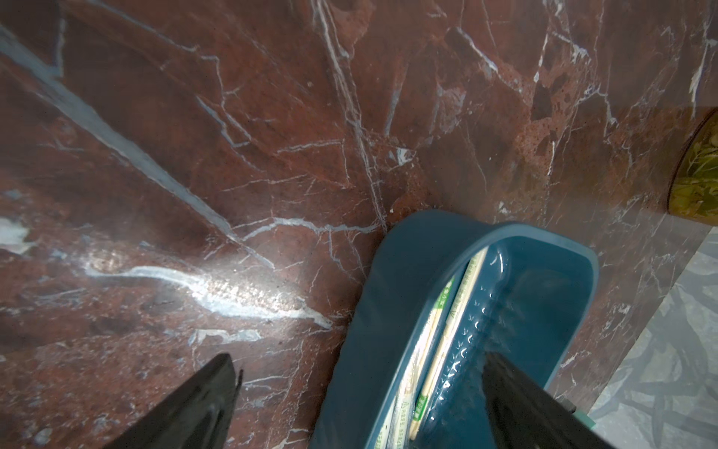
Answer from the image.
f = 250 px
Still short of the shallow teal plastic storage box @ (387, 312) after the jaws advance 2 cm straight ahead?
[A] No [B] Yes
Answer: B
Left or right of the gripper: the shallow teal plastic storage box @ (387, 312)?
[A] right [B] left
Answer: A
